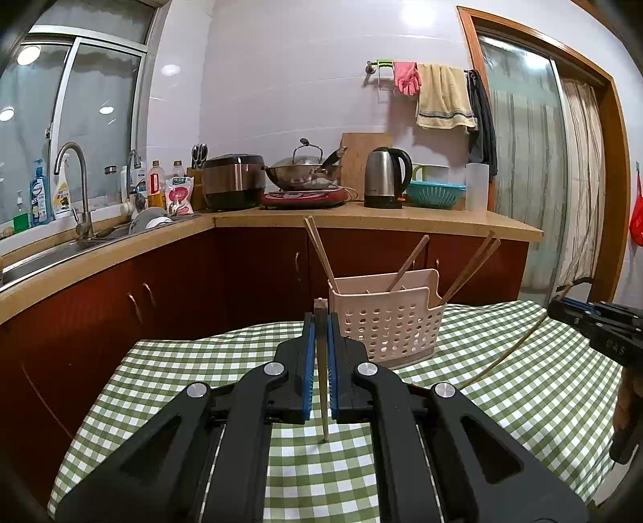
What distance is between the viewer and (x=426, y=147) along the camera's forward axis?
1081 millimetres

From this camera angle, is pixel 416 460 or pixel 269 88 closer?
pixel 416 460

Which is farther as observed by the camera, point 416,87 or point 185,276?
point 416,87

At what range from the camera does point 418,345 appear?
36.6 centimetres

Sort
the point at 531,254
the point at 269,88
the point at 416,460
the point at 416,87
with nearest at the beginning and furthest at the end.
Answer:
1. the point at 416,460
2. the point at 416,87
3. the point at 269,88
4. the point at 531,254

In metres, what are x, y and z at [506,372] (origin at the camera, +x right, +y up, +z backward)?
(0.321, -0.195, -0.307)

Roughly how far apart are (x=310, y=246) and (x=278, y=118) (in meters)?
0.897

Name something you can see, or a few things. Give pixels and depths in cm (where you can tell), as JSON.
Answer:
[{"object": "tap", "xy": [84, 183]}, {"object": "green checked tablecloth", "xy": [193, 362], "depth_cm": 37.6}, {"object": "glass door", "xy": [522, 181]}, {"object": "rice cooker", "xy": [233, 181], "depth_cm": 92.3}, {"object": "white perforated utensil basket", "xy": [385, 322], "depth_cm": 33.5}, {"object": "kitchen counter", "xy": [361, 221], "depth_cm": 70.4}]

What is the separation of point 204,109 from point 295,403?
70.81 inches

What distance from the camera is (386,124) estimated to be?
110.1 cm

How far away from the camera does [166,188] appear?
0.954 m

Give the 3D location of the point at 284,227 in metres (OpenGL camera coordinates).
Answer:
(-0.118, 0.103, -0.784)

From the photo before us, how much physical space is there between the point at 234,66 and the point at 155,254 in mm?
1365

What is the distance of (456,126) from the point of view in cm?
99.8

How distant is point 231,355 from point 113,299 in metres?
0.348

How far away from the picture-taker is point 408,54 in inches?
36.68

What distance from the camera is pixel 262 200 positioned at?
2.998ft

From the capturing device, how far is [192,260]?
748 mm
